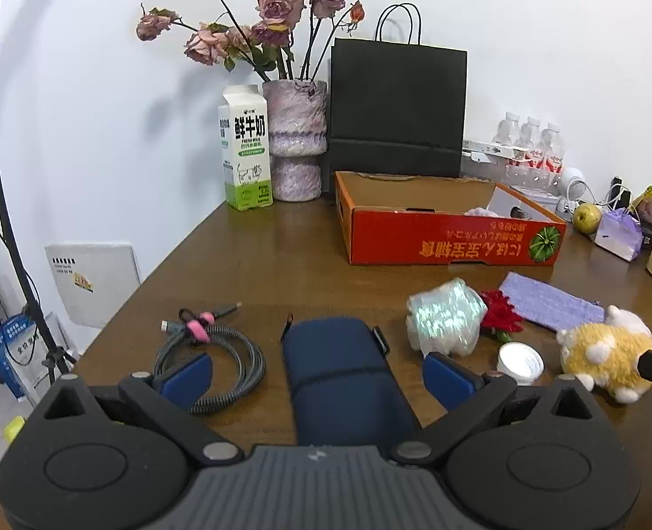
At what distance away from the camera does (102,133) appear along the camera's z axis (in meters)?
0.697

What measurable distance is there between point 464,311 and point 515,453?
19.3 cm

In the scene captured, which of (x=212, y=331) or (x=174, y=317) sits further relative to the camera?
(x=174, y=317)

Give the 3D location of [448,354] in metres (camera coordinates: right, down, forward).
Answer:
(0.103, 0.074, 0.255)

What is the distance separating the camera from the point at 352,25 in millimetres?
406

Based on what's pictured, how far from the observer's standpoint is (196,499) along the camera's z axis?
0.042m

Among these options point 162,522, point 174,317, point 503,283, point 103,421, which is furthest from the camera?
point 503,283

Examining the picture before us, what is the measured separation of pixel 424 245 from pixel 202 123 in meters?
0.591

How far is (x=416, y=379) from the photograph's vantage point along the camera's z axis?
239mm

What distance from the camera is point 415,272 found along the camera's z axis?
39.5 cm

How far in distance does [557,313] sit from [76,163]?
113.8cm

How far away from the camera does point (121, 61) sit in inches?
23.98

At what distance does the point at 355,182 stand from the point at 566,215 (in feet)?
1.817

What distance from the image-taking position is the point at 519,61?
1.862 ft

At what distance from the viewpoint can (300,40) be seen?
1.946 feet

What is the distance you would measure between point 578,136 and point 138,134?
3.729ft

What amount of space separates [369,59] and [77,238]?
3.233 ft

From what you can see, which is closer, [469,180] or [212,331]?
[212,331]

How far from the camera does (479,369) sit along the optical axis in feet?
0.803

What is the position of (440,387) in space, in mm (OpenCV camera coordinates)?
(46, 49, 121)

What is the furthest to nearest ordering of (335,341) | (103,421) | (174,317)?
(174,317), (335,341), (103,421)

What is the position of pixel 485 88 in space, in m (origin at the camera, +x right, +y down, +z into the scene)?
(0.365, -0.403, 0.612)

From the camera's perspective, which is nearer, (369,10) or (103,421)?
(103,421)
